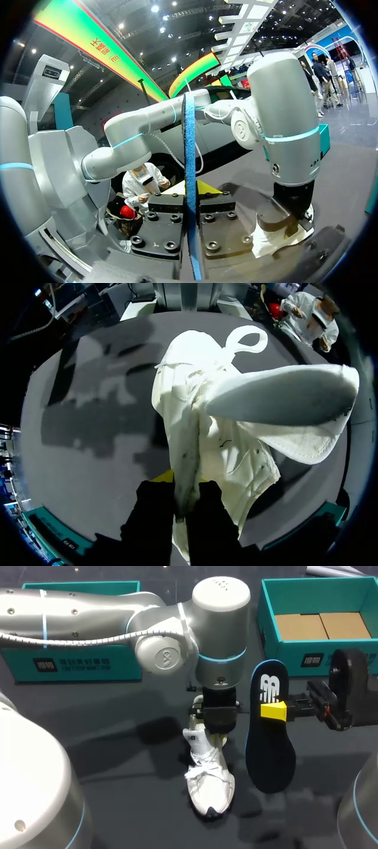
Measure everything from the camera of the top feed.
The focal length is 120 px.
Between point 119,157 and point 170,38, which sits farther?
point 170,38

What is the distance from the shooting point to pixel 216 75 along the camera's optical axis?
6.31 metres

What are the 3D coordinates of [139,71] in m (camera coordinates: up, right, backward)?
(3.136, -2.576, -5.165)

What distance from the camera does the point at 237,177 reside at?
727mm

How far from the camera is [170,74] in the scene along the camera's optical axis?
245.85 inches

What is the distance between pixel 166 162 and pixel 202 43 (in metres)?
5.87

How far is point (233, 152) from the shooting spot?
9.057 feet

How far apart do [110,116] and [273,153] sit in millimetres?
7092

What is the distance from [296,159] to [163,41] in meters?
6.01

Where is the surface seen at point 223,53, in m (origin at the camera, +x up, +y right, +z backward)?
(4.612, 1.771, -5.754)

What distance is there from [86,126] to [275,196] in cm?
788.5

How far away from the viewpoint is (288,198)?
0.14 m

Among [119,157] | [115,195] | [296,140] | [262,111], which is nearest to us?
[296,140]

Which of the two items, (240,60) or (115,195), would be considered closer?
(115,195)

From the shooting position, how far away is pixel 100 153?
354 mm

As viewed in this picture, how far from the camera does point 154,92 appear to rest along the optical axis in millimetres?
6179

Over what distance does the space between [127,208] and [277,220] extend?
6.615 ft

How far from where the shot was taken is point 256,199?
1.489 feet

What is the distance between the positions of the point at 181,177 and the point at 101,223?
91.52 inches

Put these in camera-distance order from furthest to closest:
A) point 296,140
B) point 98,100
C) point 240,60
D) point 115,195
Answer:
point 240,60 → point 98,100 → point 115,195 → point 296,140

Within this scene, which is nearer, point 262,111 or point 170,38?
point 262,111

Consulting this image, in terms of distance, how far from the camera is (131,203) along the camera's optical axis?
3.278ft

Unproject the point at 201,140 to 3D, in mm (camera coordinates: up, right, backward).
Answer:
(-92, 210, -2678)
